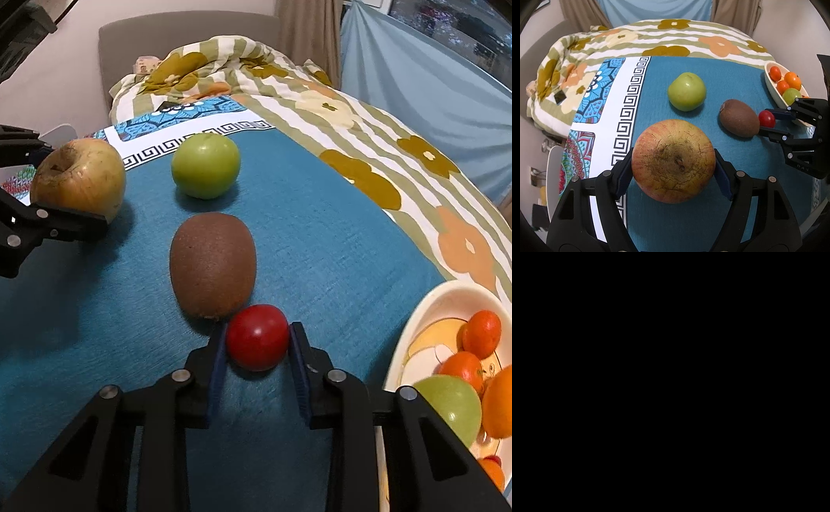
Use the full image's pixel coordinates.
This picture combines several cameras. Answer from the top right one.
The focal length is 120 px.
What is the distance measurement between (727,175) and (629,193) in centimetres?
11.8

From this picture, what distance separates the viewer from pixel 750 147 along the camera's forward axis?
147mm

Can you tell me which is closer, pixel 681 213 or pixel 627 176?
pixel 627 176

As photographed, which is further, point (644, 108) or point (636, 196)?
point (644, 108)

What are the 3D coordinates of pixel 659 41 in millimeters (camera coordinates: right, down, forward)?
(-88, -475, 626)

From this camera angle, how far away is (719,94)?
0.193 metres

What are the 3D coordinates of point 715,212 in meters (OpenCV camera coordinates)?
(0.052, 0.116, 0.107)

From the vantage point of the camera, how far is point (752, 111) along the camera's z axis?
14.0 centimetres

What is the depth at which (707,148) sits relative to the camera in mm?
86

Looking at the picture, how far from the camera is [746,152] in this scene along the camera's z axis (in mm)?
143

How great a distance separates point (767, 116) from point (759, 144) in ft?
0.149

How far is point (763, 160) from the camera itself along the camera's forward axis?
136 millimetres

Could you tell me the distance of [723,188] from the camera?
0.069 meters

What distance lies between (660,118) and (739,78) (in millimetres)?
189

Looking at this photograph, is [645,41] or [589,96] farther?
[645,41]

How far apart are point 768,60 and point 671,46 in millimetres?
666

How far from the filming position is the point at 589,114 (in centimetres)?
17.1
